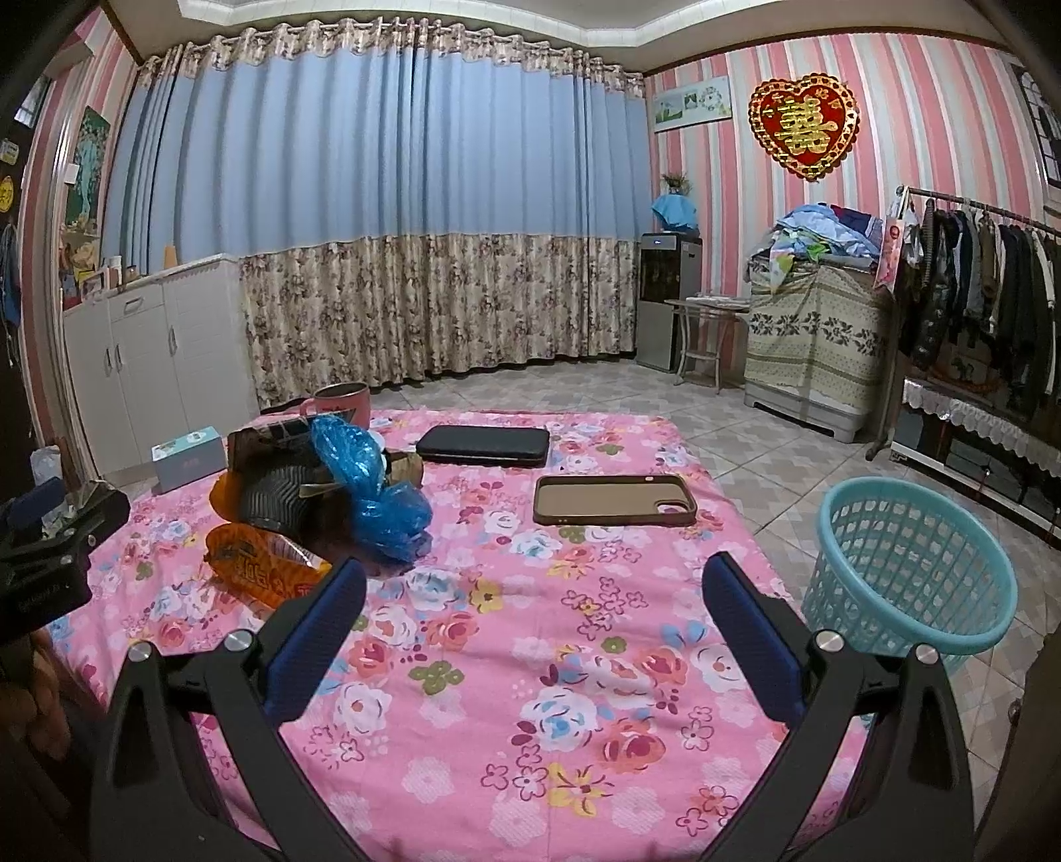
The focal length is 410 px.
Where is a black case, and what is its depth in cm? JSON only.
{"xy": [455, 444], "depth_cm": 47.6}
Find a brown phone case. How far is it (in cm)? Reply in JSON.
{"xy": [602, 501], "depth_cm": 38.1}
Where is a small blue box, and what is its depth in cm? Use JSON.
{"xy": [193, 456], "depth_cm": 39.6}
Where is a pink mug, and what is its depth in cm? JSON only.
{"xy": [348, 399], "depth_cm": 48.4}
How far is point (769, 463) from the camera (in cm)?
146.9
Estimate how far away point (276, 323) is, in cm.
197.7
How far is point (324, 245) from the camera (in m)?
1.968
